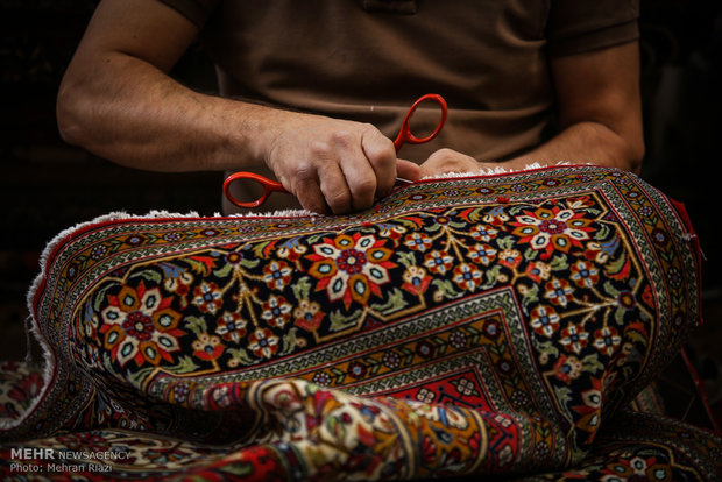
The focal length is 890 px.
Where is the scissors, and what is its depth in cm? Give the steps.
Location: (398, 144)
Opposite edges: (228, 198), (447, 114)
Apparent span = sqrt((447 - 228)^2 + (198 - 114)^2) = 235 px
Real span: about 20.5 cm
Depth = focal length * real span / apparent span = 890 * 20.5 / 235 = 77.6 cm
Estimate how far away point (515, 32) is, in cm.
94.5
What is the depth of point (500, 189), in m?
0.752
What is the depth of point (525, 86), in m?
0.978
